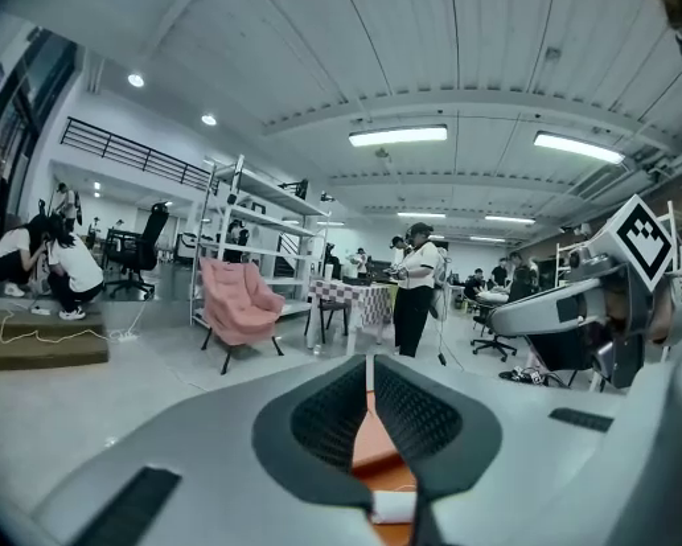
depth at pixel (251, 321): 1.6 m
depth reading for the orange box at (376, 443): 0.2 m
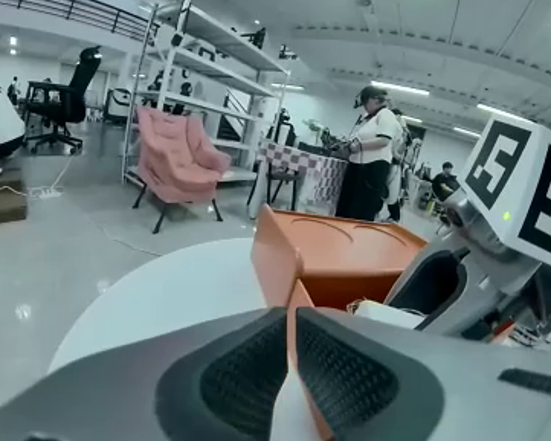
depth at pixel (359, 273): 0.2 m
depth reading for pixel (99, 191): 2.0 m
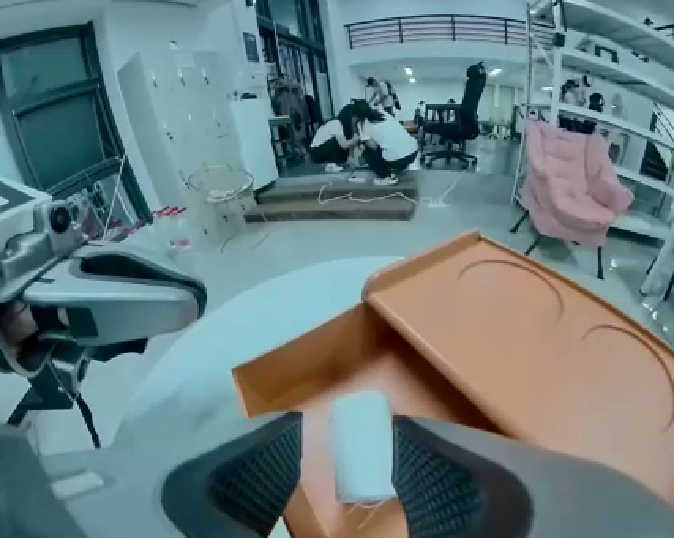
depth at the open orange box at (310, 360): 0.2 m
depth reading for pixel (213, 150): 2.2 m
